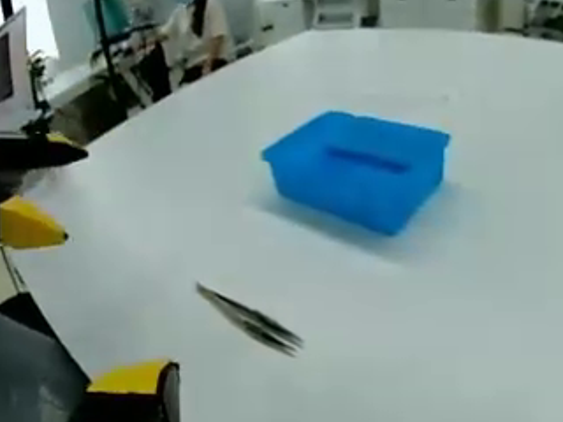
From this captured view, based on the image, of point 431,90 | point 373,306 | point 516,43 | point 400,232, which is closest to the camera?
point 373,306

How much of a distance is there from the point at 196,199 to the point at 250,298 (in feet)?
0.619

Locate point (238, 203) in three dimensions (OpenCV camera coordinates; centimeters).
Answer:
(-5.0, -0.8, 42.6)

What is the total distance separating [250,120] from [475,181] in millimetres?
393

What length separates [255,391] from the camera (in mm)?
238

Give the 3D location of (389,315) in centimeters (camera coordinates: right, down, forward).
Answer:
(7.7, 7.8, 25.9)

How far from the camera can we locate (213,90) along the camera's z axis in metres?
0.828

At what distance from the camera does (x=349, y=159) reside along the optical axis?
0.439 m

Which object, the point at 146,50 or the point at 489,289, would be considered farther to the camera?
the point at 146,50

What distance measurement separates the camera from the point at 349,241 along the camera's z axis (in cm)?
33.2

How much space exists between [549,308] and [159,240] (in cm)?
38.6

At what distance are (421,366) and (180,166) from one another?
1.437 ft

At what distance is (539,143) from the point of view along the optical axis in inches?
14.97

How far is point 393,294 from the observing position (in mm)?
272

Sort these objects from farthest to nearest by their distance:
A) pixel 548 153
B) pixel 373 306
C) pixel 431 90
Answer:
pixel 431 90
pixel 548 153
pixel 373 306

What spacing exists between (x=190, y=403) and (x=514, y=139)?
1.498 feet

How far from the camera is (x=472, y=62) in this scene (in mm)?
663

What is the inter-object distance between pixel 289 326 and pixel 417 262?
0.117m

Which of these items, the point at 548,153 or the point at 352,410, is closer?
the point at 352,410

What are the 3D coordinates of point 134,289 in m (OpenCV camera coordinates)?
(-0.152, 0.078, 0.352)

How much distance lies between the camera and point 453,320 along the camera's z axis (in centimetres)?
23.8

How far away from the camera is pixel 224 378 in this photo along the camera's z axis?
25.2 cm
